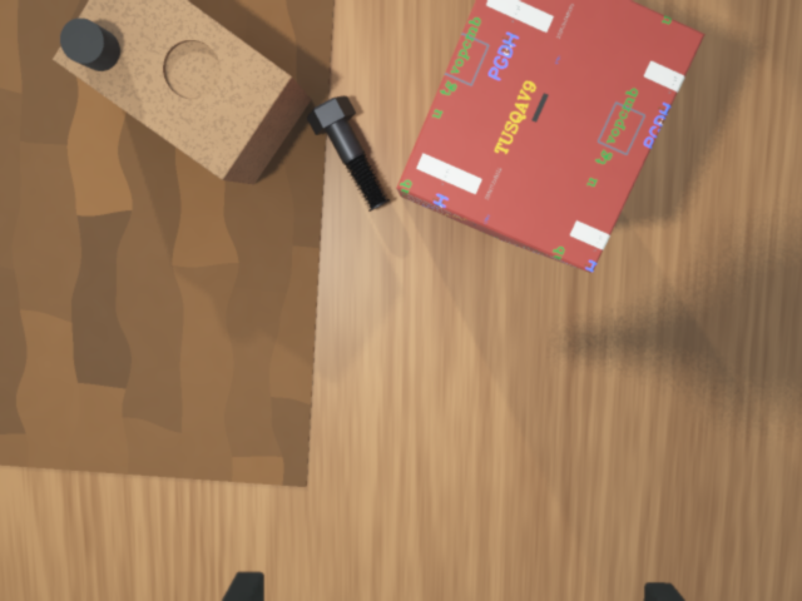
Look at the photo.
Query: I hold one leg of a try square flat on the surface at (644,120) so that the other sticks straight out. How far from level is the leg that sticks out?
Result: ~90 degrees
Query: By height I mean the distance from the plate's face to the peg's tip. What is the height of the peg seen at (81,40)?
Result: ~2.0 centimetres
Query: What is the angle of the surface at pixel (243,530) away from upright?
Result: ~90 degrees
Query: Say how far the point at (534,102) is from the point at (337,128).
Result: ~20.9 centimetres
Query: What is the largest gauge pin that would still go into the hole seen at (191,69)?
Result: ~3.0 centimetres
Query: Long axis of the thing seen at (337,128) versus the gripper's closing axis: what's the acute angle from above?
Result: ~61 degrees
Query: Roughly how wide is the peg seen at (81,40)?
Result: ~2.2 centimetres
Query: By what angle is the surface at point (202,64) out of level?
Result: ~0 degrees
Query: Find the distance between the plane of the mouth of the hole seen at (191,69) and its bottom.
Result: ~0.4 centimetres
